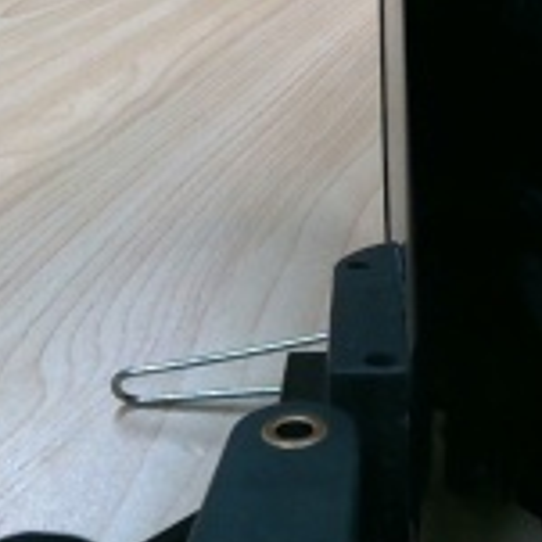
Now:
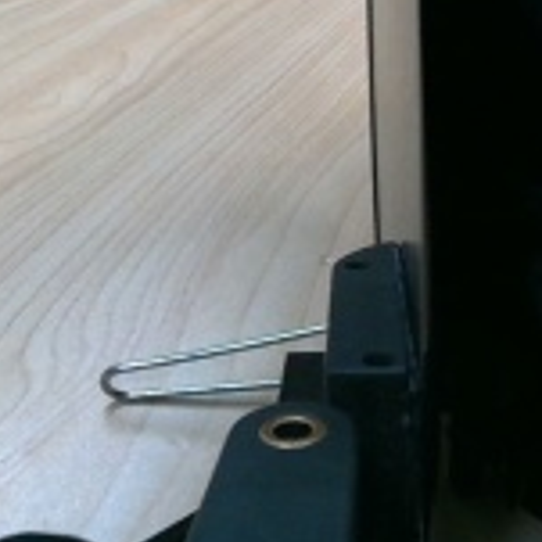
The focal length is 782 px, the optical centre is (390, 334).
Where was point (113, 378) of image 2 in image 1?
[123, 382]
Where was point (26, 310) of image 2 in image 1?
[42, 318]
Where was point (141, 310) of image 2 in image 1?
[155, 318]
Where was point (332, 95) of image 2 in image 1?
[341, 104]
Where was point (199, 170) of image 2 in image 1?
[211, 179]
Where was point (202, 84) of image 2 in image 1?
[213, 94]
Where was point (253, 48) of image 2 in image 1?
[262, 58]
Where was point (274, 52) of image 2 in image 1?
[284, 62]
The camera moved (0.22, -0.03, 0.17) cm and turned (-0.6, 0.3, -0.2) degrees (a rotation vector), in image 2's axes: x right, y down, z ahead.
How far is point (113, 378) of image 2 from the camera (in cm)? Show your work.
Match in image 1: (123, 382)
Lens distortion: small
With the camera's turn undone = (123, 382) rotated by (0.6, -0.3, 0.2) degrees = (118, 373)
Shift in x = 118 − 113 = 5 px, too small to triangulate
Estimated depth ≈ 20.8 cm
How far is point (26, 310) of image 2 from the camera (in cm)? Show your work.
Match in image 1: (42, 318)
Lens distortion: small
With the camera's turn undone = (42, 318) rotated by (0.6, -0.3, 0.2) degrees = (37, 309)
Shift in x = 37 − 26 = 11 px
Pixels from centre = 37 − 390 = -353 px
Depth = (focal length × move right − pixels from centre × move ahead) ÷ shift = (782 × 0.22 − (-353) × 0.17) ÷ 11 = (172.04 − (-60.01)) ÷ 11 = 232.05 ÷ 11 = 21.1 cm
